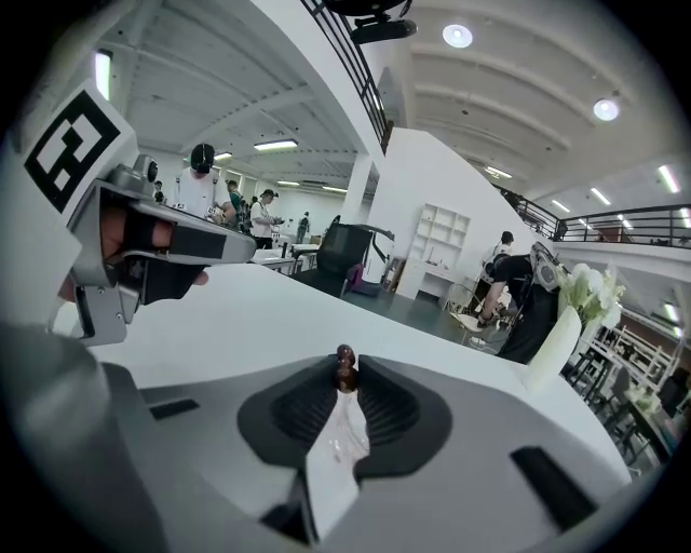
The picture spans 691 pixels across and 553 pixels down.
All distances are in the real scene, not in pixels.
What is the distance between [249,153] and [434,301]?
6735mm

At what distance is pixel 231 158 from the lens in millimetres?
4272

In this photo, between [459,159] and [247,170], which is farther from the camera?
[247,170]

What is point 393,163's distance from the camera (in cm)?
343.3

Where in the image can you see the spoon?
(346, 371)

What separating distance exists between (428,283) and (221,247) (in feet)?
13.354

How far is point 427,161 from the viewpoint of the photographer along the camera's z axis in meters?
3.119

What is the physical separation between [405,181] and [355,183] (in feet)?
4.368

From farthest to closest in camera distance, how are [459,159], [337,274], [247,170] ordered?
[247,170], [459,159], [337,274]

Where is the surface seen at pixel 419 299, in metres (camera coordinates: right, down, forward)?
(1.586, 0.556, 3.432)

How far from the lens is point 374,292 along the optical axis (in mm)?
2857

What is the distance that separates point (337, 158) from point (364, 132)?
4.549 ft

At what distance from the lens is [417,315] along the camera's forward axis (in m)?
2.699

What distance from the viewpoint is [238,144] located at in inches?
128.04

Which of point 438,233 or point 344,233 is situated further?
point 438,233

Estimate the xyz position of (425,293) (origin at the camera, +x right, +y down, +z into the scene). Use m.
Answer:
(1.941, 0.462, 3.827)

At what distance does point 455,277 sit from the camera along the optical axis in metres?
3.157

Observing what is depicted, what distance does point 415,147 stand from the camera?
315.4 cm
